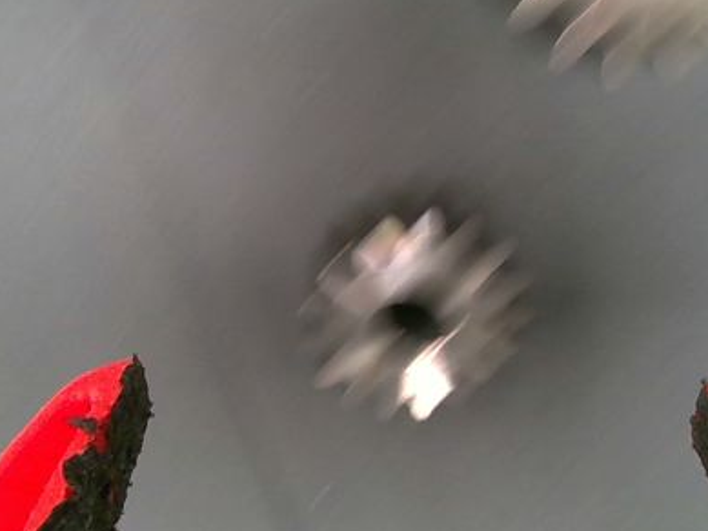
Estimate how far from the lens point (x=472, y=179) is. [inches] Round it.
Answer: roughly 6 in
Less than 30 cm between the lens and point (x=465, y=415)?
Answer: yep
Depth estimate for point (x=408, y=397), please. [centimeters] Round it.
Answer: roughly 16 cm
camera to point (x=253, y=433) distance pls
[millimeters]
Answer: roughly 188 mm
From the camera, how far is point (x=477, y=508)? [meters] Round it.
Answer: roughly 0.20 m
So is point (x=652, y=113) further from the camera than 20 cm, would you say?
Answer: nope
